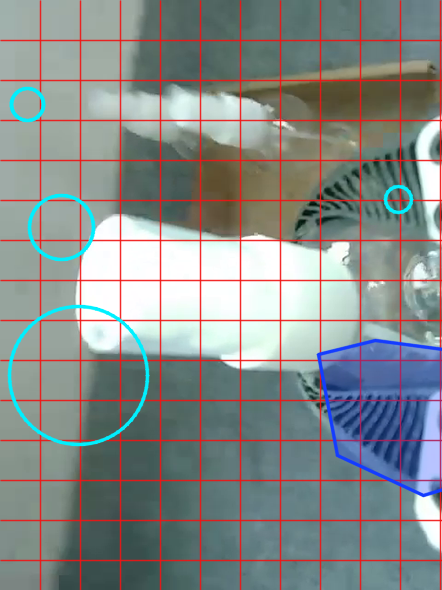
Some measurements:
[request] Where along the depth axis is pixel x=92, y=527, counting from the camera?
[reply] ~21.5 inches
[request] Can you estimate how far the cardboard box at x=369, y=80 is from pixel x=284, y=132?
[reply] ~2.9 inches
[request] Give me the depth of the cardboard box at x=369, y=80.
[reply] ~9.9 inches
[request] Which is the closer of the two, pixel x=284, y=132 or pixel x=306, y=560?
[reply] pixel x=284, y=132
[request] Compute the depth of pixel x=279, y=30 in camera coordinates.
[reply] ~12.2 inches
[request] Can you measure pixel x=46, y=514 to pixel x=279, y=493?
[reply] ~13.5 inches
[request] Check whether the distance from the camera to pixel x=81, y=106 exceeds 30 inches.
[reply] no
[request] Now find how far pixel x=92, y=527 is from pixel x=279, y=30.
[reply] ~23.6 inches
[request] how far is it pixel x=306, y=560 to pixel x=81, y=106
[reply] ~17.4 inches
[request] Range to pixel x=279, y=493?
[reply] ~14.4 inches
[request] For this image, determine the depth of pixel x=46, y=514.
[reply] ~21.1 inches
